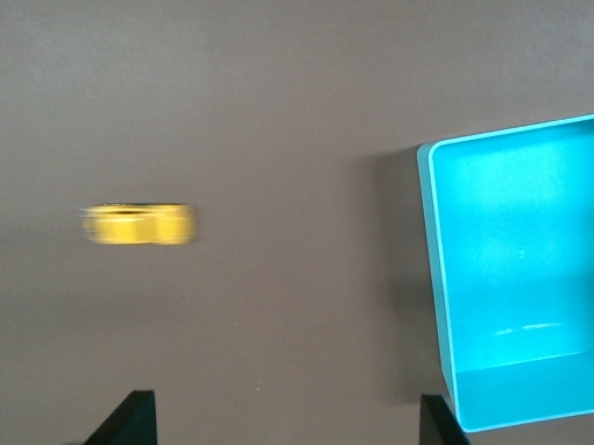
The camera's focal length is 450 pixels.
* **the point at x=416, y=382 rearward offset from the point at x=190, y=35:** 9 centimeters.
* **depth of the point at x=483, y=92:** 49 centimeters.
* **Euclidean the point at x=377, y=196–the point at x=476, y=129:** 13 centimeters.
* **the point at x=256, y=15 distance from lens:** 49 centimeters.
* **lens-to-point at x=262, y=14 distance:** 48 centimeters.
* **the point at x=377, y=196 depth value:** 52 centimeters.
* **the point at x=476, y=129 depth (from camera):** 50 centimeters.
